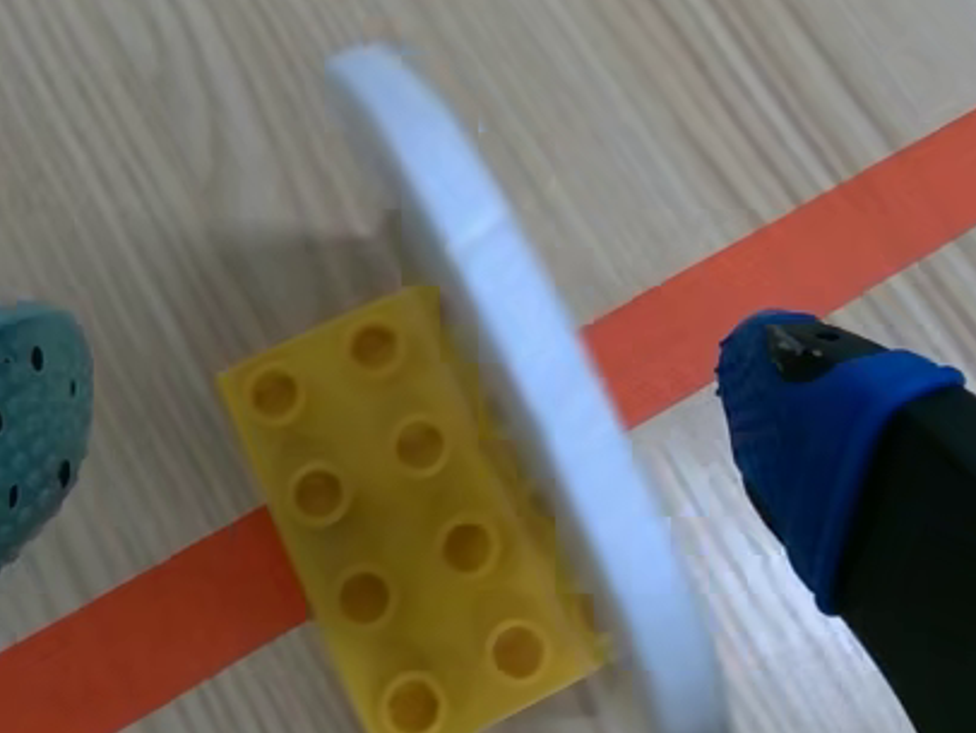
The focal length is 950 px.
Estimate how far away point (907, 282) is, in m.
0.184
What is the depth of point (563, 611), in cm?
14.2
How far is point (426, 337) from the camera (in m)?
0.150
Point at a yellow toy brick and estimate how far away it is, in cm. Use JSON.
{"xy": [412, 522], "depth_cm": 14.3}
